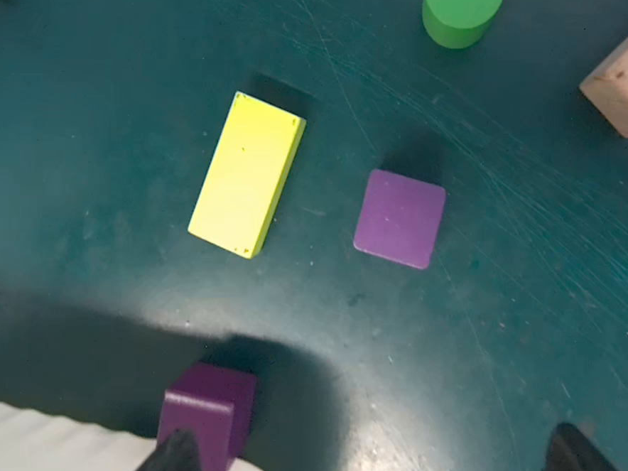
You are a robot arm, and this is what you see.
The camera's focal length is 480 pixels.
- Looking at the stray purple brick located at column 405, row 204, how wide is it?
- 2.9 cm
